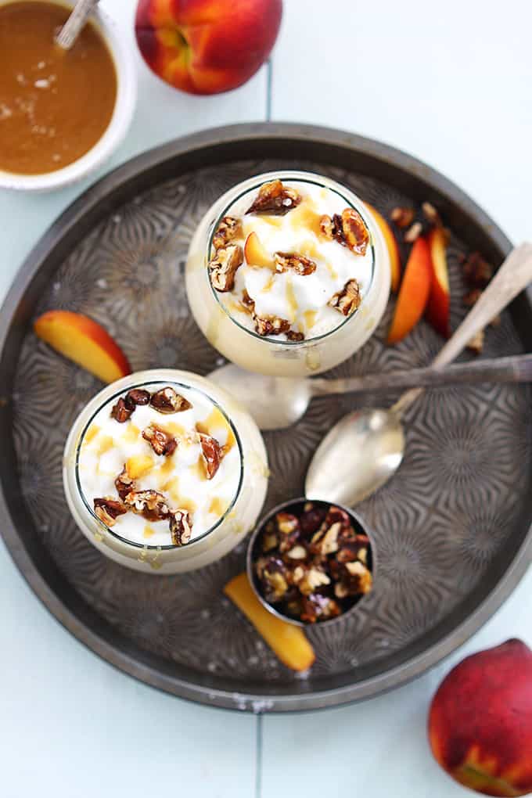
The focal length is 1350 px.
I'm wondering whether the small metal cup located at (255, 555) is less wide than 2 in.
No.
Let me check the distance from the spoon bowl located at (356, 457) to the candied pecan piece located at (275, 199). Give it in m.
Approximately 0.15 m.
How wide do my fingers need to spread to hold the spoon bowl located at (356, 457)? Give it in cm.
I'd put it at 4 cm.
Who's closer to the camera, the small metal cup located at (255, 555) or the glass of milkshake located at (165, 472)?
That's the glass of milkshake.
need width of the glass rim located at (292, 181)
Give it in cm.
Maybe 7 cm.
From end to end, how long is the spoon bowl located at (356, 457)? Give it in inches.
Probably 2 in.
